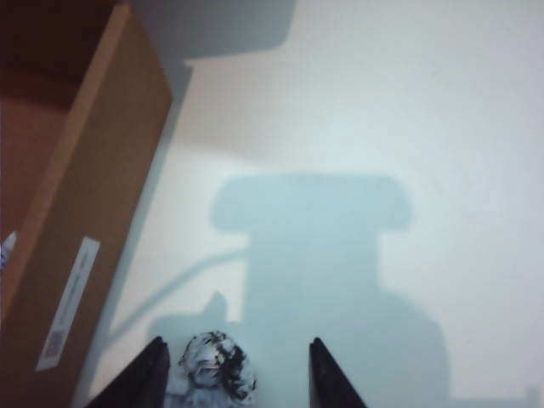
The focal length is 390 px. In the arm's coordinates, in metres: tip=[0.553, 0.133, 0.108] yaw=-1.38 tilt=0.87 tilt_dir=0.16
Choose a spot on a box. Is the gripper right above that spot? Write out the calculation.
Box: at (80, 139)
Spot straight below the gripper: (250, 344)
Gap right in the image ≈ -0.053 m
Gap up in the image ≈ 0.060 m
Image right, in the arm's axes = (cos(yaw), sin(yaw)) = (cos(-1.38), sin(-1.38)) = (0.190, -0.982)
Image up, in the arm's axes = (-sin(yaw), cos(yaw)) = (0.982, 0.190)
Move = gap right × image right + gap up × image up = -0.053 × (0.190, -0.982) + 0.060 × (0.982, 0.190) = (0.049, 0.063) m
Target = tip + move = (0.553, 0.133) + (0.049, 0.063) = (0.602, 0.196) m
Length of the move = √(0.049² + 0.063²) = 0.080 m
Lined up (within 0.02 m)? 0.080 ≥ 0.02, so no
